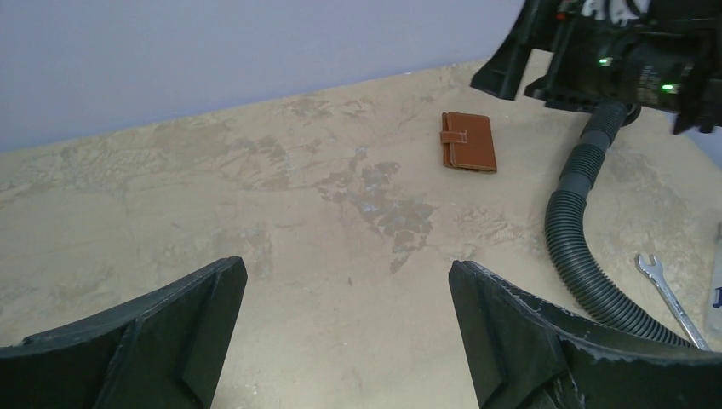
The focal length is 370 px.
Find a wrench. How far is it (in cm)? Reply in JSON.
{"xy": [653, 270], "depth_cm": 48.6}
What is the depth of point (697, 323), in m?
0.458
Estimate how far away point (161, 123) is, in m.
0.558
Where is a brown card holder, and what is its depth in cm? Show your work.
Pixel: (467, 142)
Endpoints: (441, 139), (492, 144)
Size in the image = sqrt((492 - 441)^2 + (144 - 139)^2) = 51 px
Real size ≈ 8.1 cm
Depth = focal length * real size / size in the image = 370 * 8.1 / 51 = 58.8 cm
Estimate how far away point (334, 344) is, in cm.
41.6
